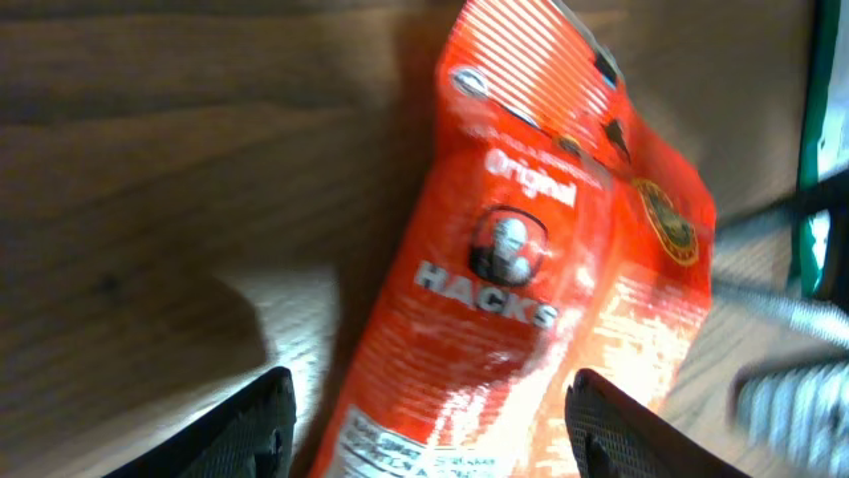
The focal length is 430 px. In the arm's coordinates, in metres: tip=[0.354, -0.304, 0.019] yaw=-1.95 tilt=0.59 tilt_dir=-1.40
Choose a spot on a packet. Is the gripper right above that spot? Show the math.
Packet: at (547, 284)
Going straight down, the gripper lands at: (423, 391)
Gap right in the image: about 0.027 m
Gap up in the image: about 0.022 m
Image right, in the arm's axes = (cos(yaw), sin(yaw)) = (cos(-1.95), sin(-1.95)) = (-0.370, -0.929)
Image up, in the arm's axes = (-sin(yaw), cos(yaw)) = (0.929, -0.370)
Move = gap right * image right + gap up * image up = 0.027 * (-0.370, -0.929) + 0.022 * (0.929, -0.370) = (0.010, -0.033) m
Goal = tip + move = (0.354, -0.304) + (0.010, -0.033) = (0.364, -0.337) m
Length of the move = sqrt(0.010^2 + (-0.033)^2) = 0.034 m
Lined up (within 0.02 m)? 0.034 >= 0.02, so no
